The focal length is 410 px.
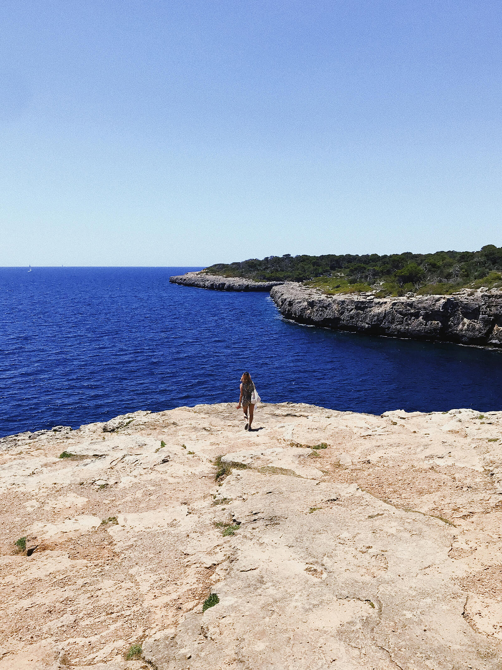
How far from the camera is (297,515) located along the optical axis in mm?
10742

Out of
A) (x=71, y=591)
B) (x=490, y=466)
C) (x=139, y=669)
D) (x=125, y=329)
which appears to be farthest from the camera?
(x=125, y=329)

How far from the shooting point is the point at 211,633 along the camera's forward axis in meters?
7.05

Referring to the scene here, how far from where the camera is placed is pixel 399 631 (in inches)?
268

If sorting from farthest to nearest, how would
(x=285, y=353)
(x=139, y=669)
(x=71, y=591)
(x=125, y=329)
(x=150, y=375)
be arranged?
1. (x=125, y=329)
2. (x=285, y=353)
3. (x=150, y=375)
4. (x=71, y=591)
5. (x=139, y=669)

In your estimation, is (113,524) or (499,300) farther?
(499,300)

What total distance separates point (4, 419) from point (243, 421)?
23486mm

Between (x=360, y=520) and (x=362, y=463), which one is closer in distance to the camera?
(x=360, y=520)

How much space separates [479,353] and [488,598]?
59.8 meters

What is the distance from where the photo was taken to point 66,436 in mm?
20250

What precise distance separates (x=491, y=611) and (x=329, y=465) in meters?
7.11

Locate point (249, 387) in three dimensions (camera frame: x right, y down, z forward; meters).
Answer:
(-0.05, 2.38, 18.44)

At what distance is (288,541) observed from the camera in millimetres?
9711

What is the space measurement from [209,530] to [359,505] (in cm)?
413

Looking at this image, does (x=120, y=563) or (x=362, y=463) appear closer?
(x=120, y=563)

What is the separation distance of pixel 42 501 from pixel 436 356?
56655mm

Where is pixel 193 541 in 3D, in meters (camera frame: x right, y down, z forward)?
(-1.44, 5.16, 10.15)

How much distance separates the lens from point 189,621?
7.44 m

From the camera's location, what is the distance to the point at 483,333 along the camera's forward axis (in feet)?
209

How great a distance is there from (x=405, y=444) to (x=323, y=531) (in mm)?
6586

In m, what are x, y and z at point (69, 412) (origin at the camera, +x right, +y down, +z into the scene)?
(-15.62, 6.66, 34.91)

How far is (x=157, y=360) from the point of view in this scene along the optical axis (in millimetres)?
53250

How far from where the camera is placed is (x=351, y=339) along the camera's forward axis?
232 feet
